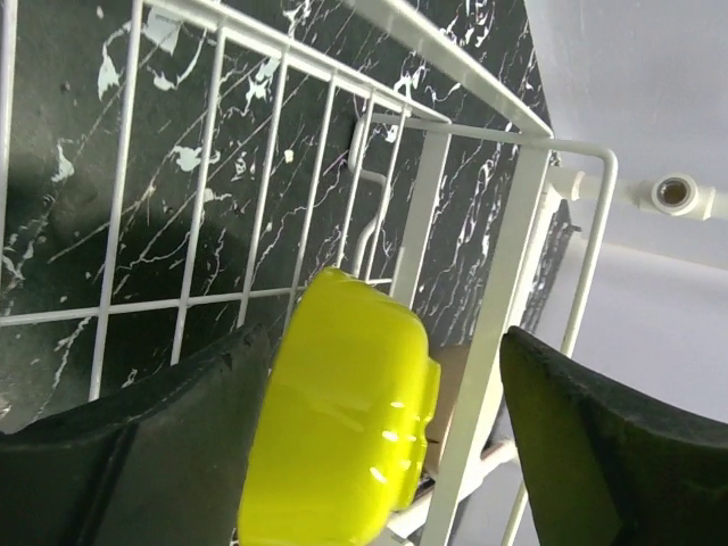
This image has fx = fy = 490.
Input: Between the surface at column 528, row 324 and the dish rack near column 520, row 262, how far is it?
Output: approximately 51.0 centimetres
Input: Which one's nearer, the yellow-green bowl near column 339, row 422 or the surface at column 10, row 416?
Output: the yellow-green bowl near column 339, row 422
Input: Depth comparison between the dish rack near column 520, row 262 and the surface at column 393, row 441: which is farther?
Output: the dish rack near column 520, row 262
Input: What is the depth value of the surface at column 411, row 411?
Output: approximately 15.4 centimetres
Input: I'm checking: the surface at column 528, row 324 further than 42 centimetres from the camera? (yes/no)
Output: yes
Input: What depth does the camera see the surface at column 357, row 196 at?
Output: approximately 29.8 centimetres
